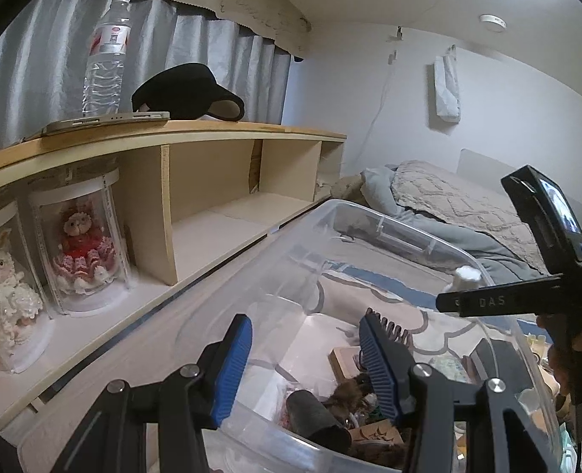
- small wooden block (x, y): (347, 358)
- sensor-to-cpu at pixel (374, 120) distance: Cpu not found
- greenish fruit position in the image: No greenish fruit in view
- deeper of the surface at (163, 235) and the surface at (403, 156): The surface at (403, 156)
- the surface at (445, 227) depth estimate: 0.693 metres
